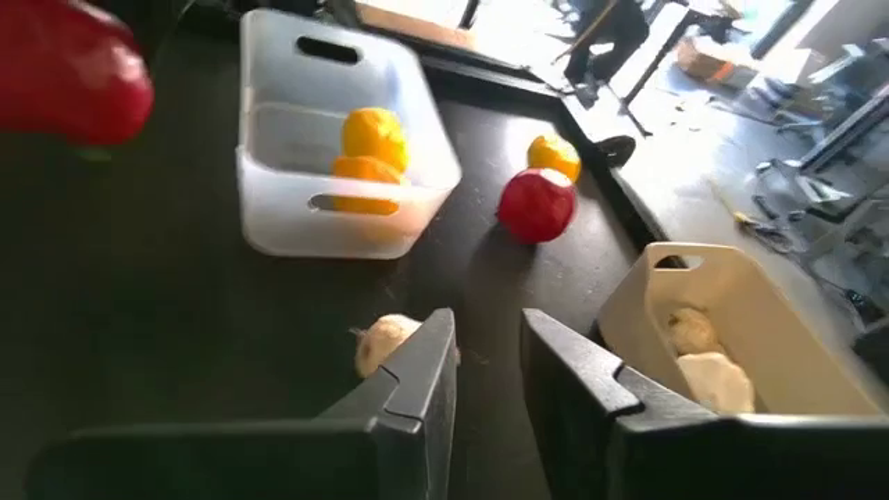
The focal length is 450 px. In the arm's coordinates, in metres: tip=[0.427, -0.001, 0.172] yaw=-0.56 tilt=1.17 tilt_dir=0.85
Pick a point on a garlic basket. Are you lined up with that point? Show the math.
Garlic basket: pixel (723, 334)
Where the gripper would land if lowered straight down: below the picture
Error right in the picture: about 0.313 m
Error up in the picture: about 0.170 m
Picture right, in the arm's axes = (cos(yaw), sin(yaw)) = (cos(-0.56), sin(-0.56)) = (0.847, -0.531)
Picture up, in the arm's axes = (-sin(yaw), cos(yaw)) = (0.531, 0.847)
Move = error right * picture right + error up * picture up = 0.313 * (0.847, -0.531) + 0.170 * (0.531, 0.847) = (0.355, -0.022) m
Target = tip + move = (0.427, -0.001) + (0.355, -0.022) = (0.782, -0.023) m
Distance to move = sqrt(0.355^2 + (-0.022)^2) = 0.356 m
Lined up (within 0.02 m)? 0.356 >= 0.02, so no
